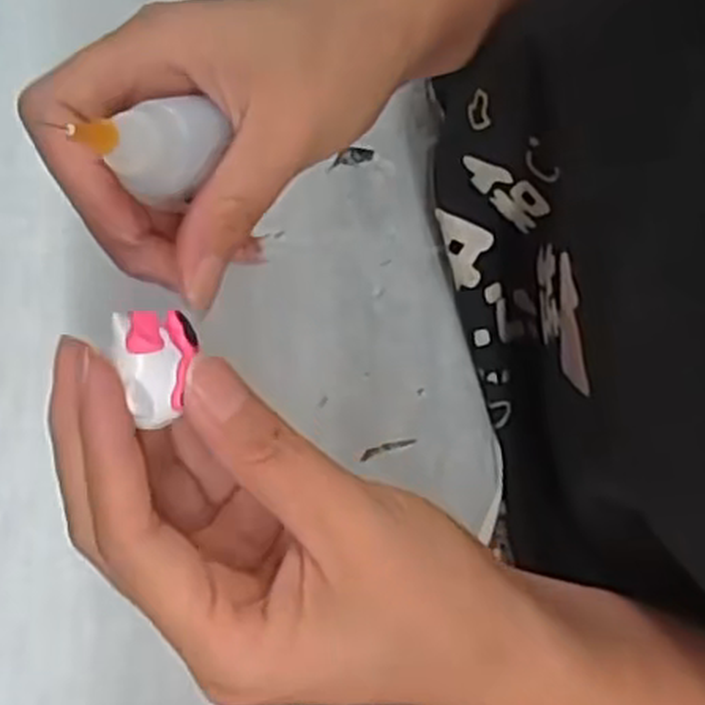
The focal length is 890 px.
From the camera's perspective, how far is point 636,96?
245 millimetres

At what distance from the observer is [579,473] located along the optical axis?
0.306 meters

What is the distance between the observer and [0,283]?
339 mm

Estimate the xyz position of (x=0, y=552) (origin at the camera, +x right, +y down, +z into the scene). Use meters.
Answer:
(-0.132, 0.073, 0.333)

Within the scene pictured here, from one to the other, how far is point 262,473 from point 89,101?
9.6cm

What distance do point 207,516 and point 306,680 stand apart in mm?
47

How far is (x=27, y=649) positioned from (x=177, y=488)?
141mm

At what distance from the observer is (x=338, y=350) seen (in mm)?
360

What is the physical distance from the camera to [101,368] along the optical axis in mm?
194

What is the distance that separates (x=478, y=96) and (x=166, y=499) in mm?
162

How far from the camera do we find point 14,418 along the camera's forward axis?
33.5cm

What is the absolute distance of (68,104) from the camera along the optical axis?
0.199 metres

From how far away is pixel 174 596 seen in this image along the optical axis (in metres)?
0.198

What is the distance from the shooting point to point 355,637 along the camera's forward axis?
0.681 ft

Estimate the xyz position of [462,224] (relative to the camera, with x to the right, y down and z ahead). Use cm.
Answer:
(4.0, -4.9, 33.6)

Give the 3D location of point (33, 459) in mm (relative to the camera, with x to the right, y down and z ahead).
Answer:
(-121, 40, 335)
